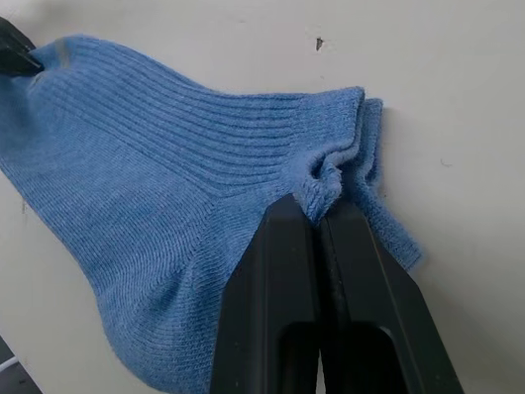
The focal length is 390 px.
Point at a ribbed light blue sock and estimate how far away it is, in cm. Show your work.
Location: (153, 171)
Edge pixels: (69, 250), (320, 94)
Span in the image = √((320 - 69)² + (250 - 94)²) = 296 px
Physical span ≈ 9.8 cm
Depth = focal length × physical span / span in the image = 390 × 9.8 / 296 = 12.9 cm
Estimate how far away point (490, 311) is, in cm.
9.2
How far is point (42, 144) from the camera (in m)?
0.172
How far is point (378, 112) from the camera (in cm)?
11.6
